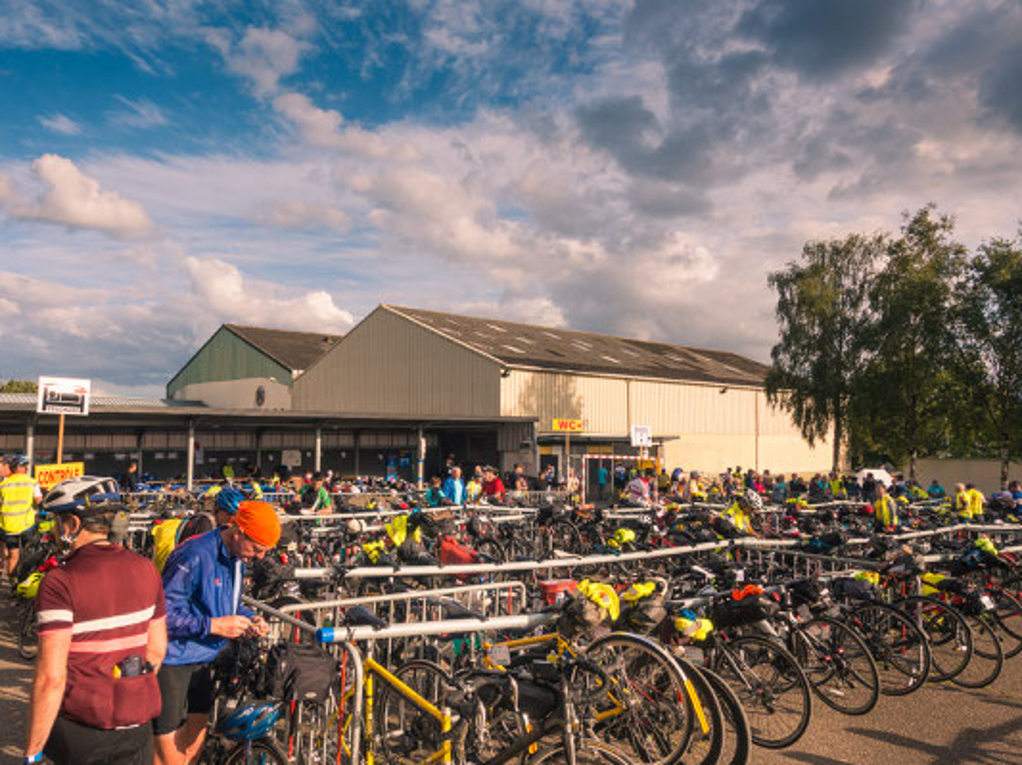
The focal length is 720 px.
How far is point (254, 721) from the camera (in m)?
3.238
